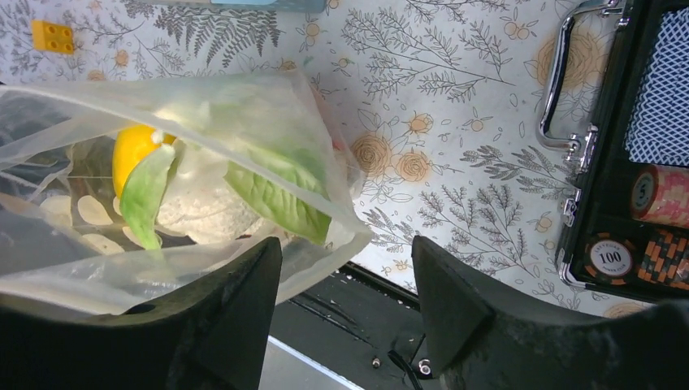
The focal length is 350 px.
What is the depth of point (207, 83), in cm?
19.8
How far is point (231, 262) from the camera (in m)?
0.111
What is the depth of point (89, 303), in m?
0.150
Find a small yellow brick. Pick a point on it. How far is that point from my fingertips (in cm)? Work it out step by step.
Where the fingertips would meet: at (345, 242), depth: about 14.9 cm
Small yellow brick: at (51, 34), depth: about 40.9 cm
Ahead = object depth - fingertip depth = 40.9 - 14.9 = 26.0 cm
Right of the fingertips: about -34.7 cm
Down from the fingertips: about -21.2 cm
Total distance = sqrt(ahead^2 + right^2 + down^2) = sqrt(26.0^2 + (-34.7)^2 + (-21.2)^2) = 48.3 cm
